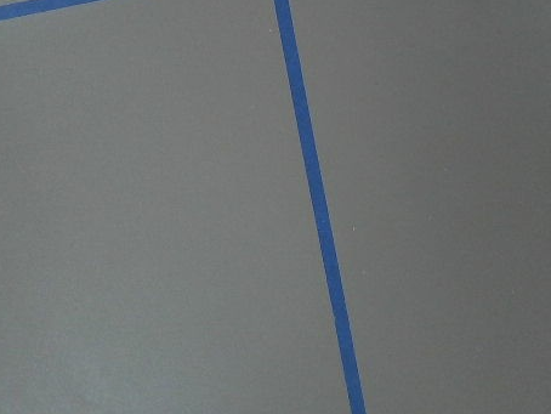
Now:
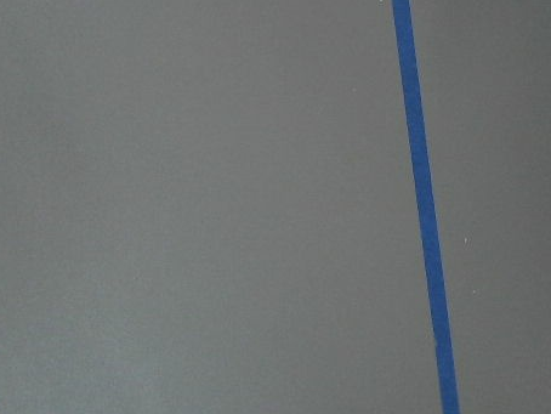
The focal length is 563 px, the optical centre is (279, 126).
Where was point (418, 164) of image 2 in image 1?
[310, 167]
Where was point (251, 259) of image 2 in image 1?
[175, 256]
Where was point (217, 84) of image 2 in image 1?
[137, 108]
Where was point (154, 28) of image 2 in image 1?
[80, 64]
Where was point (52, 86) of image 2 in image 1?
out of view
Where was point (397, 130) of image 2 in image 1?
[291, 139]
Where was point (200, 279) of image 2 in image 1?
[133, 276]
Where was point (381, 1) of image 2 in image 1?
[270, 31]
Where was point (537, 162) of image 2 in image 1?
[410, 159]
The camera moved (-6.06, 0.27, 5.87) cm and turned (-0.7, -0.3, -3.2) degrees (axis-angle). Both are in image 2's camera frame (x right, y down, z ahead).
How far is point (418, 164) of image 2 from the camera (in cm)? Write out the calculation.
In image 1: (310, 167)
Lens distortion: small
Corrected for the turn = (310, 167) rotated by (0.7, 0.3, 3.2) degrees = (311, 162)
Disparity in x = 311 - 418 = -107 px
Pixels from centre = 311 - 279 = 32 px
Depth = (focal length * move right - pixels from centre * move ahead) / disparity = (563 * (-6.06) - 32 * 5.87) / (-107) = (-3411.78 - 187.84) / (-107) = -3599.62 / (-107) = 33.6 cm
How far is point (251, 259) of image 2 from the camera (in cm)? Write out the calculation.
In image 1: (175, 256)
Lens distortion: small
Corrected for the turn = (175, 256) rotated by (0.7, 0.3, 3.2) degrees = (171, 243)
Disparity in x = 171 - 251 = -80 px
Pixels from centre = 171 - 279 = -108 px
Depth = (focal length * move right - pixels from centre * move ahead) / disparity = (563 * (-6.06) - (-108) * 5.87) / (-80) = (-3411.78 - (-633.96)) / (-80) = -2777.82 / (-80) = 34.7 cm
